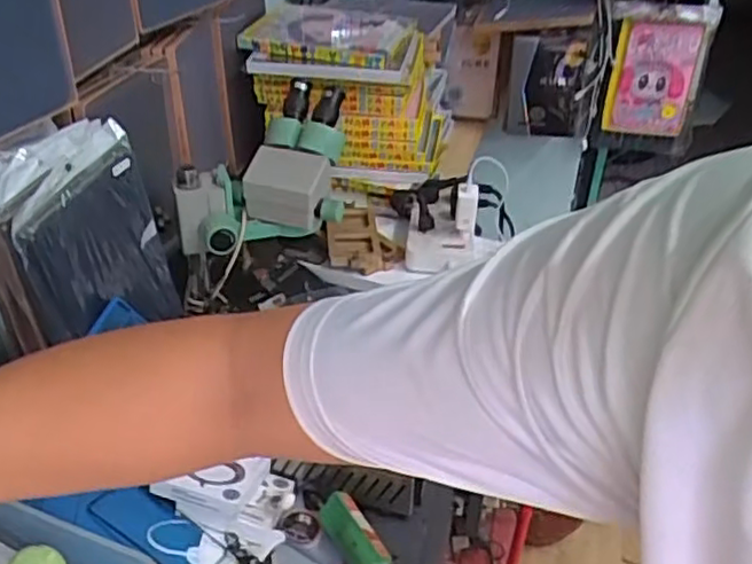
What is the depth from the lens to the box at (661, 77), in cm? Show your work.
Edge pixels: (667, 21), (641, 135)
Physical size across the view ≈ 22.6 cm
Apparent size = √((667 - 641)² + (135 - 21)²) = 117 px
Focal length ≈ 740 px
Depth = focal length · physical size / apparent size = 740 · 22.6 / 117 = 142.9 cm
